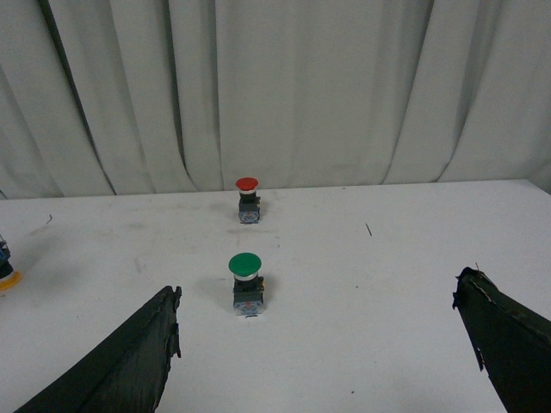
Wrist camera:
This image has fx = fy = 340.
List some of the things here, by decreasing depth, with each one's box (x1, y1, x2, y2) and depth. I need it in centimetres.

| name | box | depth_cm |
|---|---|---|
| grey curtain | [0, 0, 551, 199] | 58.5 |
| red push button | [236, 177, 258, 191] | 57.4 |
| green push button | [228, 252, 262, 278] | 40.1 |

